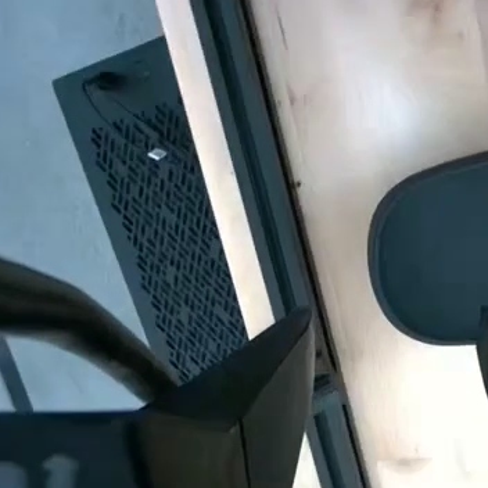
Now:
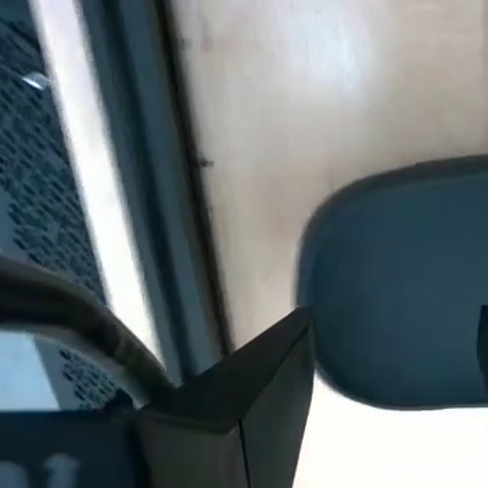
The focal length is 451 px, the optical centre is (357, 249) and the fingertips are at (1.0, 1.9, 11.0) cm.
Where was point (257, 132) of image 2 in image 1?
[334, 159]
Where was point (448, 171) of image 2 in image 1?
[465, 162]
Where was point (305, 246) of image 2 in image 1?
[372, 234]
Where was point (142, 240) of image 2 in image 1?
[259, 241]
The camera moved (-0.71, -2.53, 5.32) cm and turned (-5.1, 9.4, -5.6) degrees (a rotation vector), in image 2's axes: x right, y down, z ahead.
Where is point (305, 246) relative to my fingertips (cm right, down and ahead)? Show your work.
Match in image 1: (372, 234)
Lens distortion: small
Without the rotation = (372, 234) rotated by (5.1, -9.4, 5.6) degrees = (301, 191)
Parallax in y = 191 - 246 = -55 px
Pixels from centre = 191 - 249 = -58 px
Depth = (focal length · move down - pixels from centre · move ahead) / parallax = (451 · (-2.53) - (-58) · 5.32) / (-55) = (-1141.03 - (-308.56)) / (-55) = -832.47 / (-55) = 15.1 cm
Right of the camera = (x - centre x) · depth / focal length = (305 - 357) · 15.1 / 451 = -1.7 cm
Down from the camera = (y - centre y) · depth / focal length = (246 - 249) · 15.1 / 451 = -0.1 cm
Offset = (right, down, depth) - fingertips = (-1.7, -0.1, 15.1) - (1.0, 1.9, 11.0) = (-2.7, -2.0, 4.1) cm
Would the fingertips close on that exact spot? no
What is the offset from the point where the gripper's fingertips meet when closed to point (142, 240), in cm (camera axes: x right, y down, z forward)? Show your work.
Match in image 1: (259, 241)
Lens distortion: small
Without the rotation = (259, 241) rotated by (5.1, -9.4, 5.6) degrees = (180, 185)
Parallax in y = 185 - 240 = -55 px
Pixels from centre = 185 - 249 = -64 px
Depth = (focal length · move down - pixels from centre · move ahead) / parallax = (451 · (-2.53) - (-64) · 5.32) / (-55) = (-1141.03 - (-340.48)) / (-55) = -800.55 / (-55) = 14.6 cm
Right of the camera = (x - centre x) · depth / focal length = (142 - 357) · 14.6 / 451 = -7.0 cm
Down from the camera = (y - centre y) · depth / focal length = (240 - 249) · 14.6 / 451 = -0.3 cm
Offset = (right, down, depth) - fingertips = (-7.0, -0.3, 14.6) - (1.0, 1.9, 11.0) = (-8.0, -2.2, 3.6) cm
Would the fingertips close on that exact spot? no
